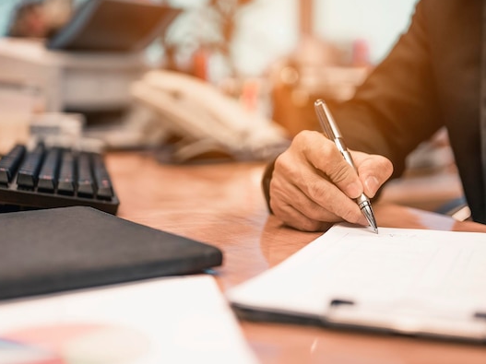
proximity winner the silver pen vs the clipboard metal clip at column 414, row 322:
clipboard metal clip
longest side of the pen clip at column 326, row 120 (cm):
3.6
